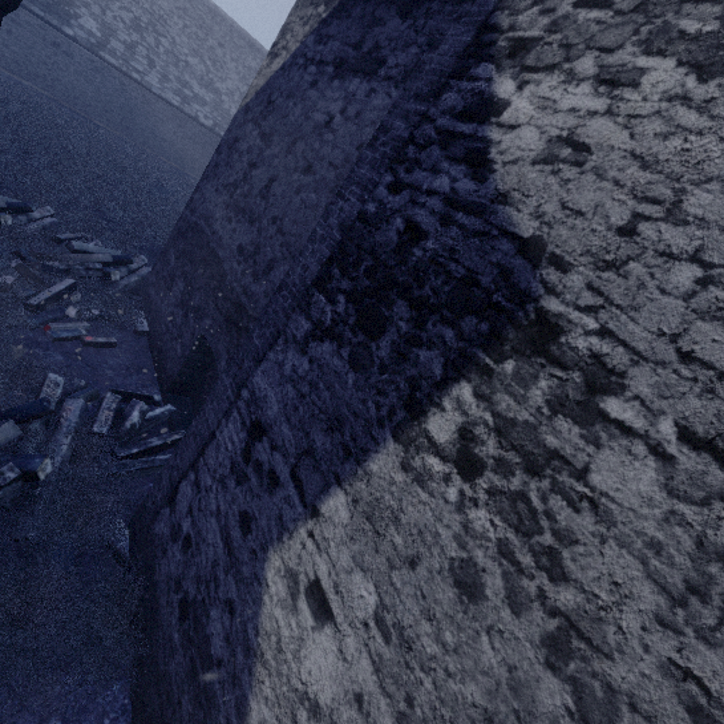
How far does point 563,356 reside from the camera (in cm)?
189

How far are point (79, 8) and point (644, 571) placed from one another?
96.9 ft

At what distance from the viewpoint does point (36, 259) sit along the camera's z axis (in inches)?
291

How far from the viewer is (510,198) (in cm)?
230

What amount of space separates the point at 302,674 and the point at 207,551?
1.38m

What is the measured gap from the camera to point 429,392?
2368 millimetres

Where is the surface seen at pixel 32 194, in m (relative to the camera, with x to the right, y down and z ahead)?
(-7.46, -3.83, 9.63)

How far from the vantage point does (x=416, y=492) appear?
2271 millimetres

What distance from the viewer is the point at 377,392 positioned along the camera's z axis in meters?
2.65

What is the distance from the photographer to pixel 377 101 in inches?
184

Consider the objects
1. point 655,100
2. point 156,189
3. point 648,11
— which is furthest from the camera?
point 156,189

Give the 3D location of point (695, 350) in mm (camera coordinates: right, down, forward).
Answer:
(1245, -49, 1553)

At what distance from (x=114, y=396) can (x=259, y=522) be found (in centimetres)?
387

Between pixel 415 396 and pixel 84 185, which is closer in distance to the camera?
pixel 415 396

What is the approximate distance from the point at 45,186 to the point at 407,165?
11.3 m

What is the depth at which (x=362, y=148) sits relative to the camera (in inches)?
185

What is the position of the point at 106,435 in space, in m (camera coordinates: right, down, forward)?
(-3.09, 0.87, 5.30)

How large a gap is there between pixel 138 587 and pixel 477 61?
5.26 m

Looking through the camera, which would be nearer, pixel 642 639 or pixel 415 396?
pixel 642 639

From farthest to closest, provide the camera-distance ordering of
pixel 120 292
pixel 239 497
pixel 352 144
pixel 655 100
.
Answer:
1. pixel 120 292
2. pixel 352 144
3. pixel 239 497
4. pixel 655 100

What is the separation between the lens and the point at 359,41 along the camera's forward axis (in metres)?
5.34

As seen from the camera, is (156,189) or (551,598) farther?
(156,189)

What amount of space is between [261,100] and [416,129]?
5580 millimetres
